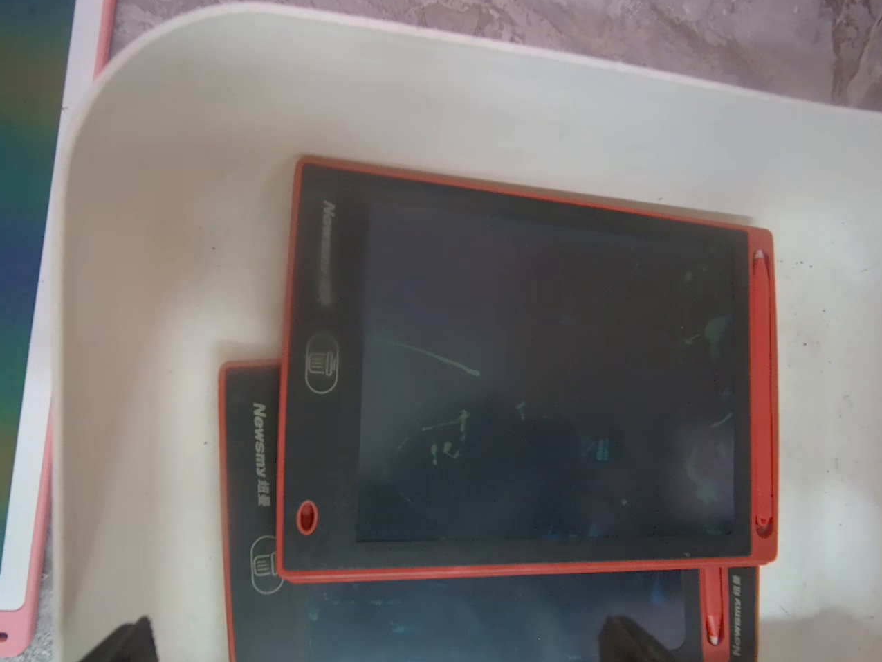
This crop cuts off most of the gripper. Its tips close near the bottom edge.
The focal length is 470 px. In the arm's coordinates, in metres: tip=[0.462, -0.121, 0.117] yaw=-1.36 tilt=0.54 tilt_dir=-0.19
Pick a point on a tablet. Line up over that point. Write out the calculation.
Tablet: pixel (527, 375)
Spot straight below the gripper: (327, 529)
Offset right in the picture: about 0.084 m
Offset up in the picture: about 0.055 m
Picture right, in the arm's axes = (cos(yaw), sin(yaw)) = (cos(-1.36), sin(-1.36)) = (0.209, -0.978)
Picture up, in the arm's axes = (-sin(yaw), cos(yaw)) = (0.978, 0.209)
Move = offset right * picture right + offset up * picture up = 0.084 * (0.209, -0.978) + 0.055 * (0.978, 0.209) = (0.071, -0.071) m
Goal = tip + move = (0.462, -0.121) + (0.071, -0.071) = (0.533, -0.192) m
Distance to move = sqrt(0.071^2 + (-0.071)^2) = 0.100 m
Lined up already (within 0.02 m)? 0.100 >= 0.02, so no
